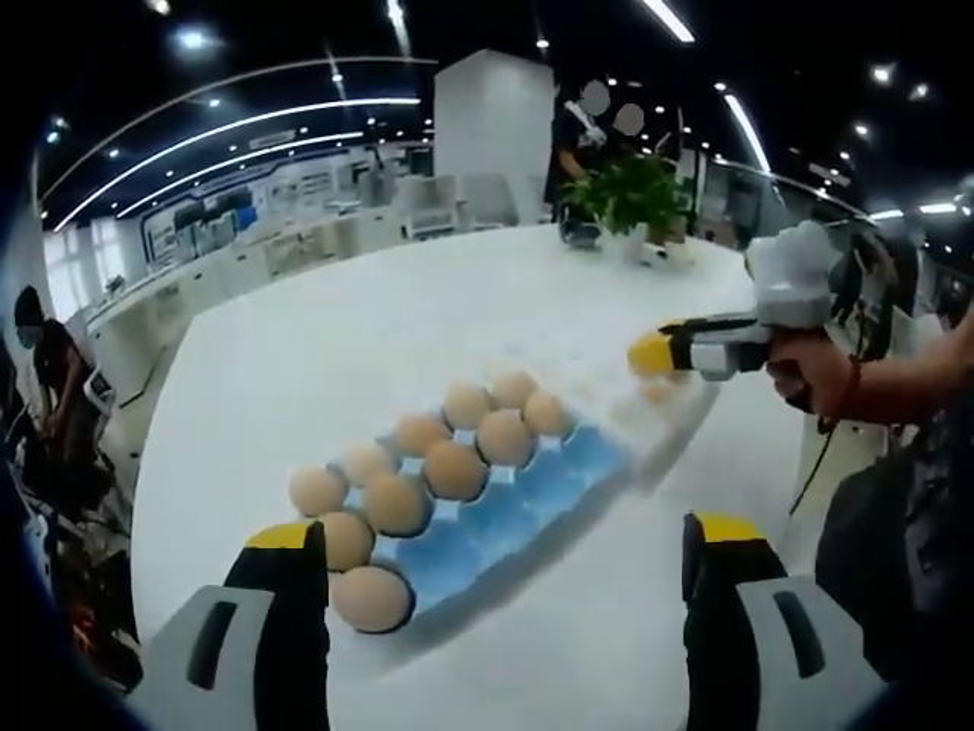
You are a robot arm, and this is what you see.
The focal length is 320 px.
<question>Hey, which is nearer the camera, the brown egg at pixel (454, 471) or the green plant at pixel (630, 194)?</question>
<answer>the brown egg</answer>
